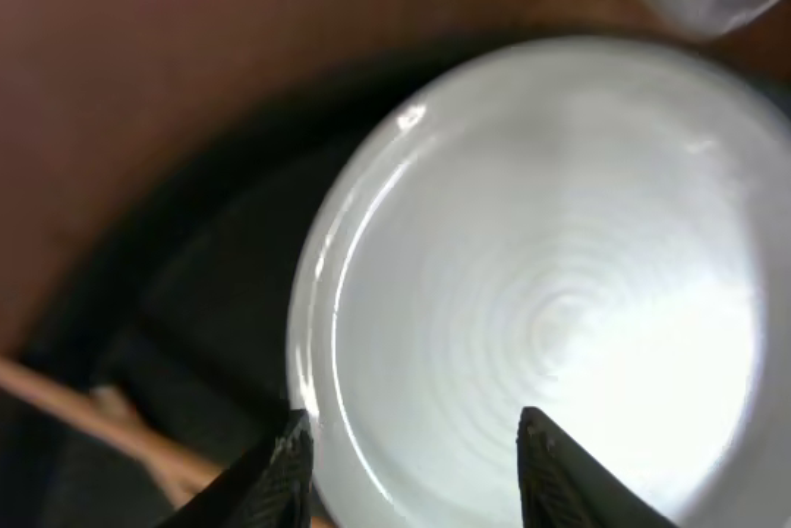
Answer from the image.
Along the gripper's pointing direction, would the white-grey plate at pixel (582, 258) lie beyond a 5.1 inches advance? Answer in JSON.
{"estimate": false}
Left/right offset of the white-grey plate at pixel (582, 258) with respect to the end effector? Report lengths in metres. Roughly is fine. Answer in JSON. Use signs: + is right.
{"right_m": 0.06}
